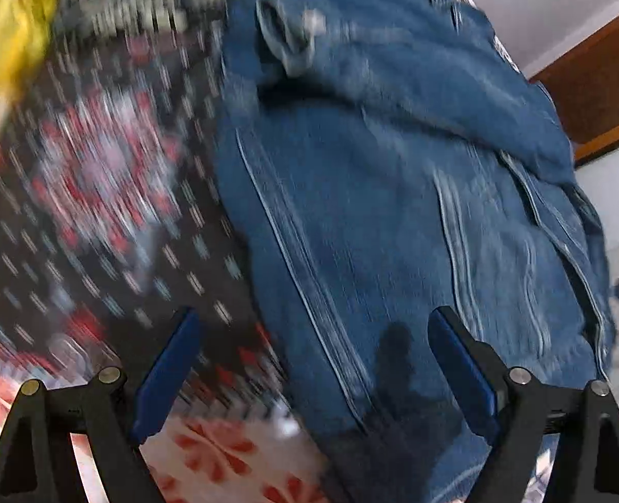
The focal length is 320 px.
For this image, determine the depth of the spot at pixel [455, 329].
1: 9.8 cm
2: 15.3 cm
1

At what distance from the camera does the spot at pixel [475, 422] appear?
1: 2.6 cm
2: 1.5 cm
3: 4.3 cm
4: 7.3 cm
4

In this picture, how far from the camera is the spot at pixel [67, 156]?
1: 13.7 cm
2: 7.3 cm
1

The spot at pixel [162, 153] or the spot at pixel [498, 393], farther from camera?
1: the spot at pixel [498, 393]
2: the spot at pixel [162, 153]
2

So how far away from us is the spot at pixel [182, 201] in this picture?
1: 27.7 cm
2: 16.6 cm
2

